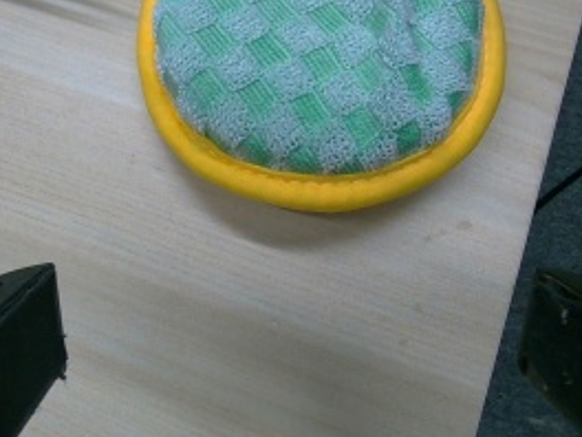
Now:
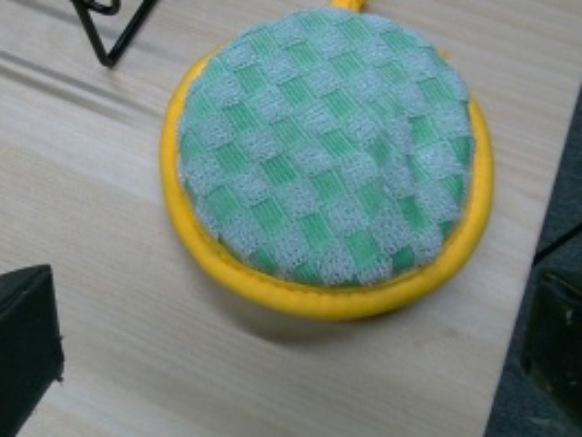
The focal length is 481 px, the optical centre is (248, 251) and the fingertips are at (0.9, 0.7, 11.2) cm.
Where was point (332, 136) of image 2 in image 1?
[324, 11]
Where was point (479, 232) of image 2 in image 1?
[492, 108]
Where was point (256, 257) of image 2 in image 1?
[247, 145]
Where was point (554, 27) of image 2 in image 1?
out of view
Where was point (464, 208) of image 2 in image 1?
[474, 79]
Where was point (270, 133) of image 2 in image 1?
[254, 12]
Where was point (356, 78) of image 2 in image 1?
out of view
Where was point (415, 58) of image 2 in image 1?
out of view
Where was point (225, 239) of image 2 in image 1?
[211, 128]
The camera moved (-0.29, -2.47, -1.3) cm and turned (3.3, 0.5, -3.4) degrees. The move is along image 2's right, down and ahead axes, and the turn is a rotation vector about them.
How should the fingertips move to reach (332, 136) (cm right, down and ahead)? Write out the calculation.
Match in image 1: (324, 11)
Lens distortion: small
Without the rotation = (324, 11) rotated by (-3.3, -0.5, 3.4) degrees = (331, 50)
Shift in y = 50 - 136 = -86 px
Pixels from centre = 50 - 251 = -201 px
Depth = (focal length × move down - pixels from centre × move ahead) / shift = (481 × (-2.47) - (-201) × (-1.3)) / (-86) = (-1188.07 - 261.3) / (-86) = -1449.37 / (-86) = 16.9 cm
Right of the camera = (x - centre x) × depth / focal length = (332 - 248) × 16.9 / 481 = 3.0 cm
Down from the camera = (y - centre y) × depth / focal length = (136 - 251) × 16.9 / 481 = -4.0 cm
From the fingertips = (right, down, depth) - fingertips = (3.0, -4.0, 16.9) - (0.9, 0.7, 11.2) = (2.1, -4.7, 5.7) cm
Between the fingers? no
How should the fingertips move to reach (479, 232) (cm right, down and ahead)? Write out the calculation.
Match in image 1: (492, 108)
Lens distortion: small
Without the rotation = (492, 108) rotated by (-3.3, -0.5, 3.4) degrees = (490, 152)
Shift in y = 152 - 232 = -80 px
Pixels from centre = 152 - 251 = -99 px
Depth = (focal length × move down - pixels from centre × move ahead) / shift = (481 × (-2.47) - (-99) × (-1.3)) / (-80) = (-1188.07 - 128.7) / (-80) = -1316.77 / (-80) = 16.5 cm
Right of the camera = (x - centre x) × depth / focal length = (479 - 248) × 16.5 / 481 = 7.9 cm
Down from the camera = (y - centre y) × depth / focal length = (232 - 251) × 16.5 / 481 = -0.7 cm
From the fingertips = (right, down, depth) - fingertips = (7.9, -0.7, 16.5) - (0.9, 0.7, 11.2) = (7.0, -1.4, 5.3) cm
Between the fingers? no
